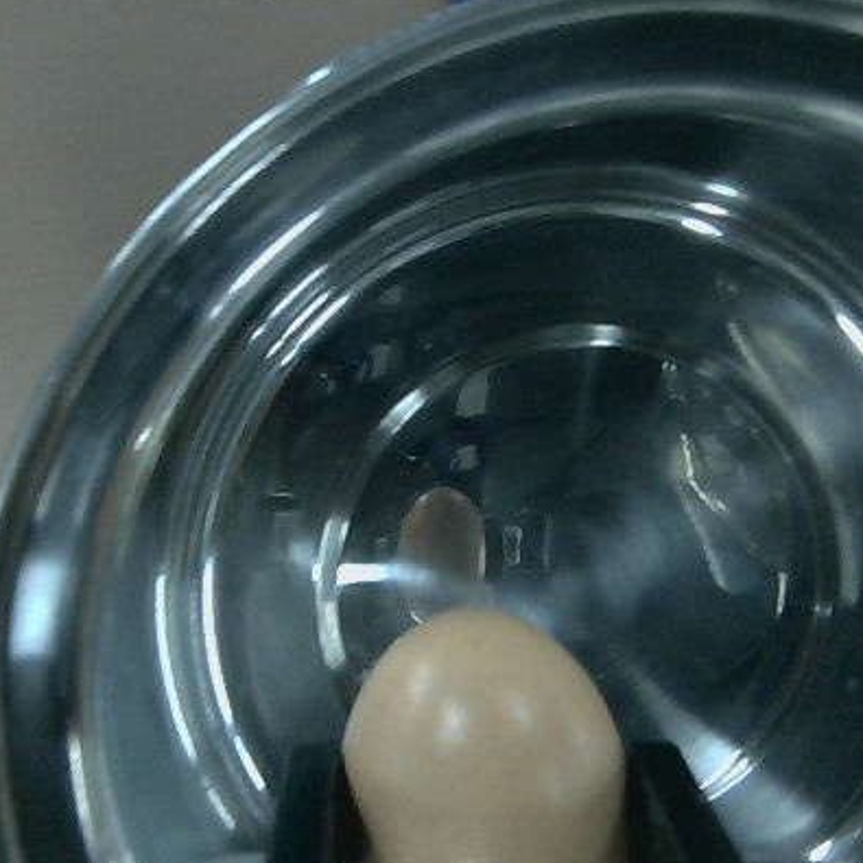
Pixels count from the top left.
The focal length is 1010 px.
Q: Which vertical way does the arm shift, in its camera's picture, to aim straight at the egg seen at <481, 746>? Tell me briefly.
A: Looks like up.
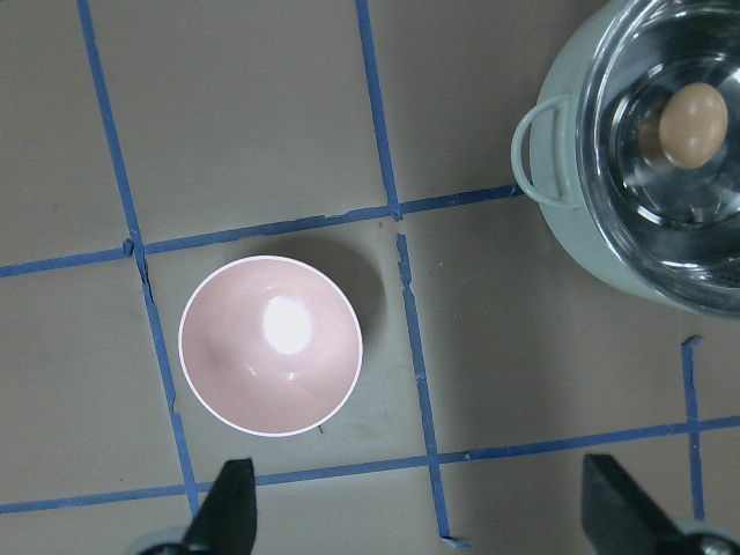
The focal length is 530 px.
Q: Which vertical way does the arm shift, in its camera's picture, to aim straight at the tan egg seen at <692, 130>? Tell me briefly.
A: Looks like up.
